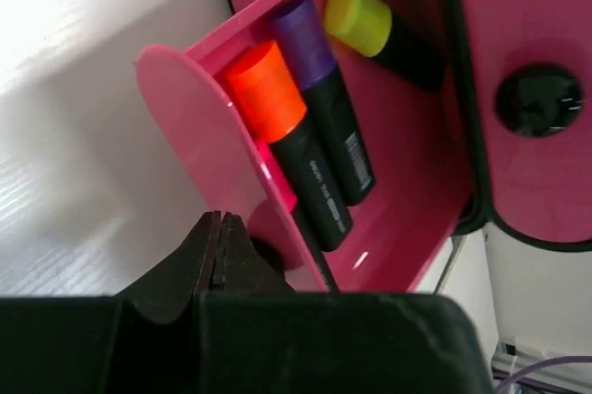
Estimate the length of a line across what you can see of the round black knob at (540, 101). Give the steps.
Physical span ≈ 2.9 cm
Edge pixels: (540, 65), (540, 136)
Span in pixels = 136 - 65 = 71 px
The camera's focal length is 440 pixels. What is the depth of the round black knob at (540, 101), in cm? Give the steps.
Distance from the camera = focal length × physical span / span in pixels = 440 × 2.9 / 71 = 18.0 cm
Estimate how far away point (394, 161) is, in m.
0.26
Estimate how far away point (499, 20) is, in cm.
17.7
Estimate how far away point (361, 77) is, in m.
0.23
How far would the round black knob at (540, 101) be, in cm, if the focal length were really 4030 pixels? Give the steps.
Distance from the camera = focal length × physical span / span in pixels = 4030 × 2.9 / 71 = 164.6 cm
